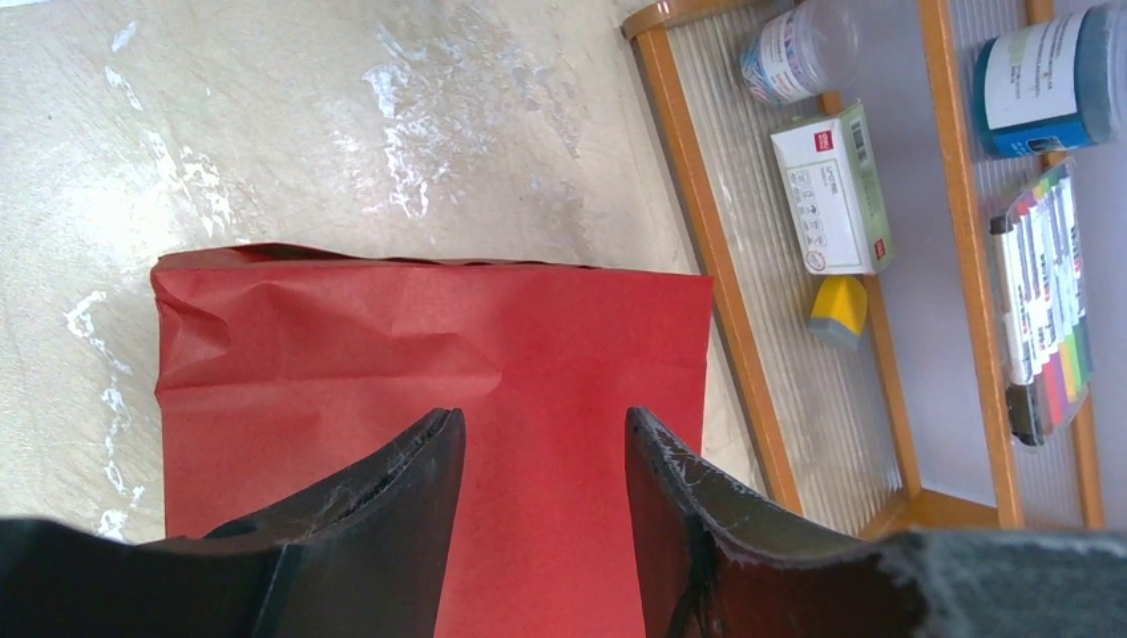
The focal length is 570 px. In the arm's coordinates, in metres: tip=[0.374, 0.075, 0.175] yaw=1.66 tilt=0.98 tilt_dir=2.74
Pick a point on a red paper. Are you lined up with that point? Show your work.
Red paper: at (318, 348)
Going straight down, the gripper lands at: (429, 385)
Gap right in the image ≈ -0.038 m
Gap up in the image ≈ 0.014 m
Image right, in the arm's axes = (cos(yaw), sin(yaw)) = (cos(1.66), sin(1.66)) = (-0.089, 0.996)
Image up, in the arm's axes = (-sin(yaw), cos(yaw)) = (-0.996, -0.089)
Move = gap right * image right + gap up * image up = -0.038 * (-0.089, 0.996) + 0.014 * (-0.996, -0.089) = (-0.011, -0.039) m
Goal = tip + move = (0.374, 0.075) + (-0.011, -0.039) = (0.363, 0.036) m
Length of the move = sqrt((-0.011)^2 + (-0.039)^2) = 0.041 m
Lined up (within 0.02 m)? 0.041 >= 0.02, so no
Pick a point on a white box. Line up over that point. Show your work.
White box: at (823, 149)
Going straight down, the gripper lands at: (429, 385)
Gap right in the image ≈ 0.279 m
Gap up in the image ≈ 0.138 m
Image right, in the arm's axes = (cos(yaw), sin(yaw)) = (cos(1.66), sin(1.66)) = (-0.089, 0.996)
Image up, in the arm's axes = (-sin(yaw), cos(yaw)) = (-0.996, -0.089)
Move = gap right * image right + gap up * image up = 0.279 * (-0.089, 0.996) + 0.138 * (-0.996, -0.089) = (-0.162, 0.266) m
Goal = tip + move = (0.374, 0.075) + (-0.162, 0.266) = (0.212, 0.341) m
Length of the move = sqrt((-0.162)^2 + 0.266^2) = 0.311 m
Lined up before moving (within 0.02 m)? 0.311 >= 0.02, so no
